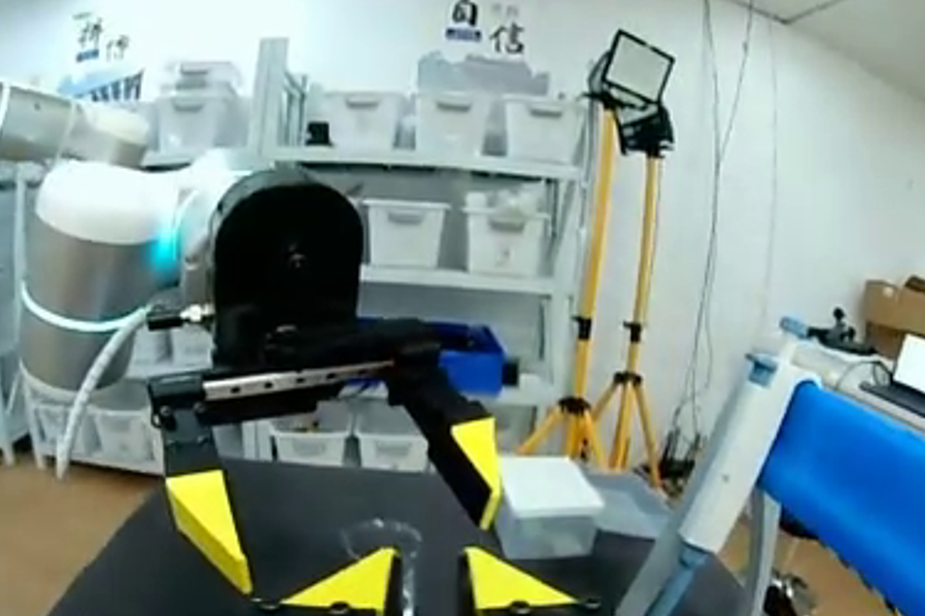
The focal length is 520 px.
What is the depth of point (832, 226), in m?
2.30
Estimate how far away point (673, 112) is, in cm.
215.9
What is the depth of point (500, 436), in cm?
230.8
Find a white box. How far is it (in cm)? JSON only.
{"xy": [404, 226], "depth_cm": 177.6}
